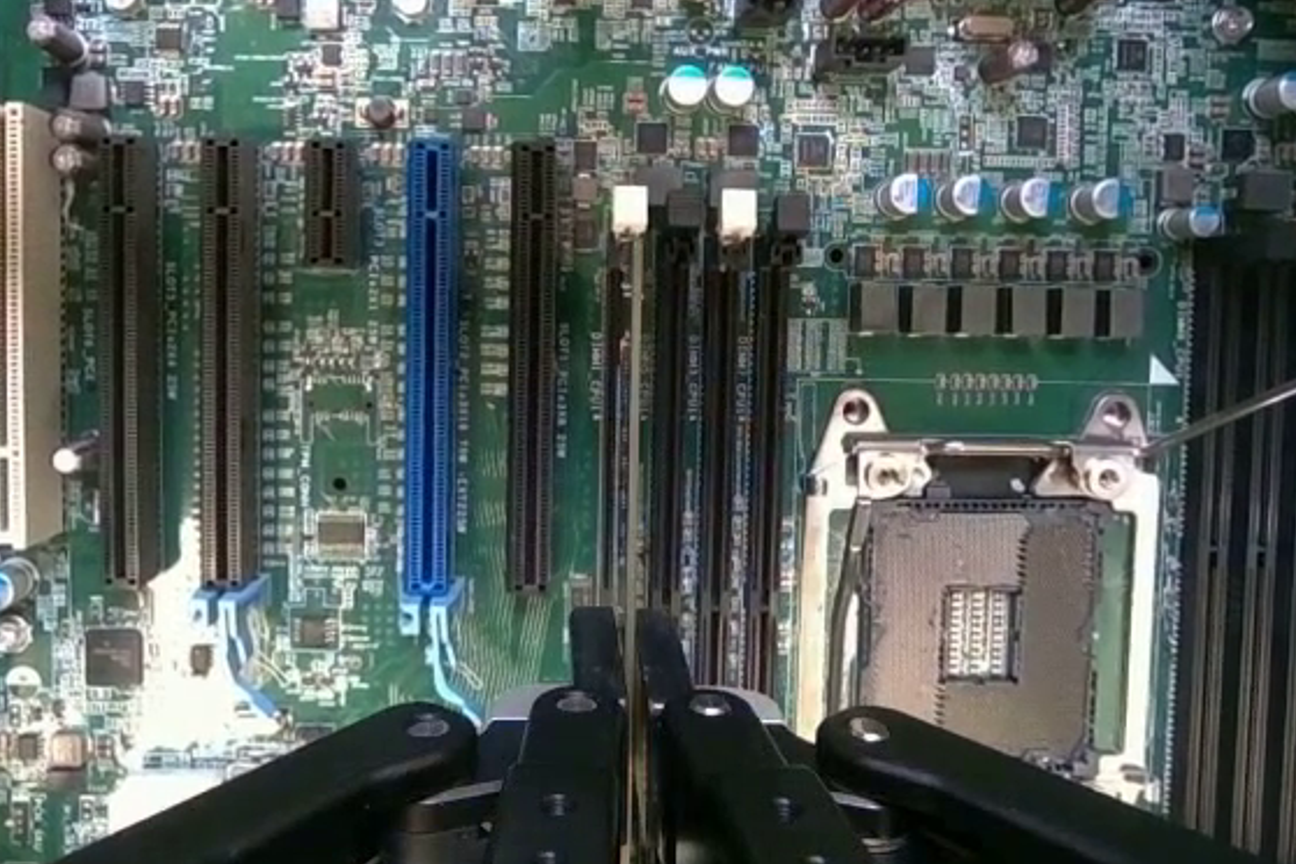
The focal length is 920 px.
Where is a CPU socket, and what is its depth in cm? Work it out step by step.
Location: (974, 605)
Edges: (798, 595), (1158, 598)
Apparent size = √((1158 - 798)² + (598 - 595)²) = 360 px
Physical size ≈ 7.8 cm
Distance from the camera = focal length · physical size / apparent size = 920 · 7.8 / 360 = 19.9 cm
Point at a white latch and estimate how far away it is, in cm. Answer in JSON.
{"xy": [628, 210], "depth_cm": 17.0}
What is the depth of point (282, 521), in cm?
19.1
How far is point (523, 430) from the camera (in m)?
0.18
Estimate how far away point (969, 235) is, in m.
0.19
